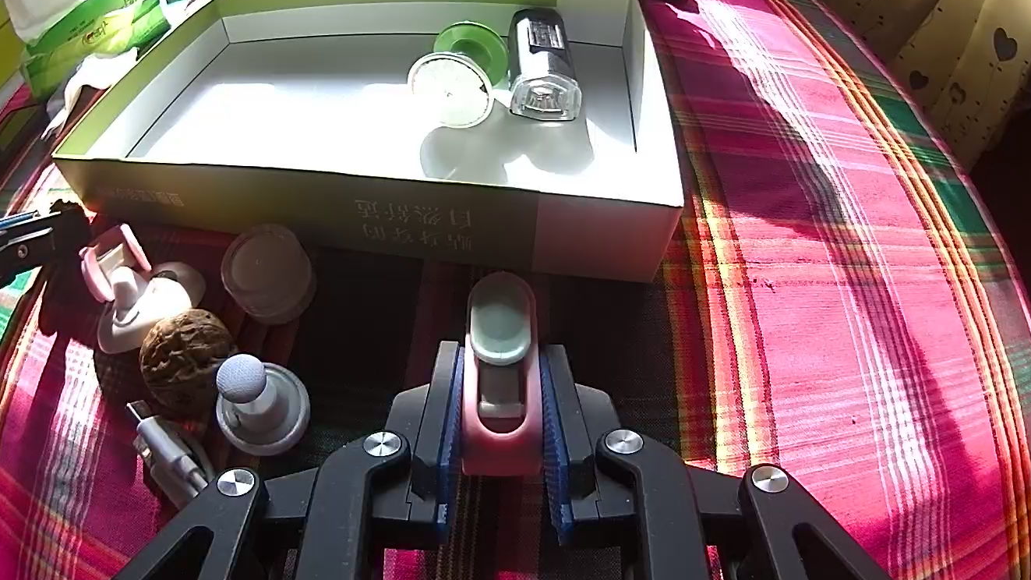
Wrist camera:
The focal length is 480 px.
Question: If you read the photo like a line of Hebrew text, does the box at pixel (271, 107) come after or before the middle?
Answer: after

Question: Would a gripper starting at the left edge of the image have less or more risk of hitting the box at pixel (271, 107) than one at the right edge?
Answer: more

